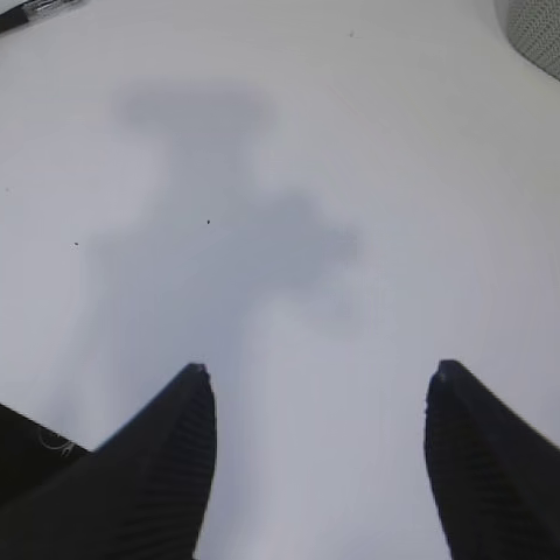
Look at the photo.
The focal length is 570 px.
- Say whether the arm needs to shift left or right to align with the basket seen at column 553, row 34.
= right
- Identify whether the end effector should move up or down in the wrist image to point at the basket.
= up
